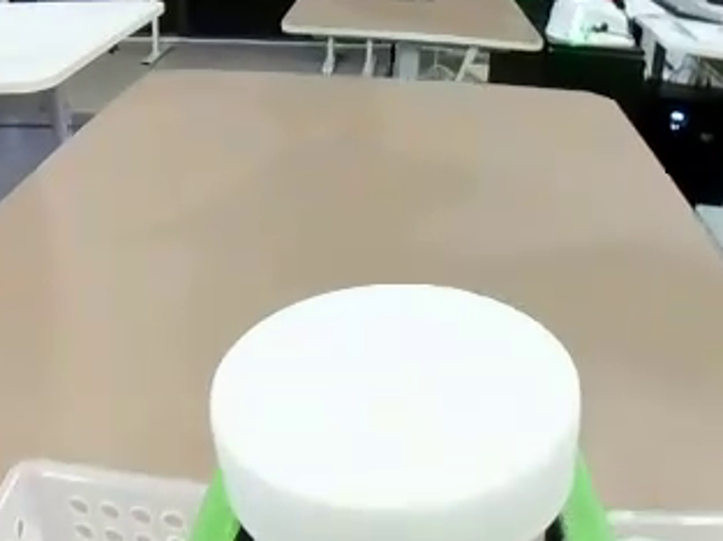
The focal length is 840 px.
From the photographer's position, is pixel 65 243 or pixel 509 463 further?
pixel 65 243

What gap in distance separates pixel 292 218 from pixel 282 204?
0.093 ft

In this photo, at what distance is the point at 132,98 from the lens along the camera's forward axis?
3.058ft

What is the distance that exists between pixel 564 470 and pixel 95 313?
450 mm

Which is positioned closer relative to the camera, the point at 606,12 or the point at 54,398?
the point at 54,398

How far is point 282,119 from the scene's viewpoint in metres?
0.87

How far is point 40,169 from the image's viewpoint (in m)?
0.72

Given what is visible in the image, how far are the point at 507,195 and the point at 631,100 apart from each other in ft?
4.47

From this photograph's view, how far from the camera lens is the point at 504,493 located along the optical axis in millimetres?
99

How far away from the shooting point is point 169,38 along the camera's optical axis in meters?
4.72

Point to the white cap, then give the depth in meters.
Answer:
(396, 398), 0.111 meters

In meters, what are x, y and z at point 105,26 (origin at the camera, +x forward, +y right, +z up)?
(1.309, -0.428, 0.402)

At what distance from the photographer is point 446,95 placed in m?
0.97

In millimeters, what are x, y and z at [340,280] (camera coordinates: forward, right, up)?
(561, -14, -7)

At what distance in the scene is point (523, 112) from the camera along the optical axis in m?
0.94

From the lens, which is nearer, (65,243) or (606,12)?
(65,243)

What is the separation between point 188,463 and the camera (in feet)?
1.29
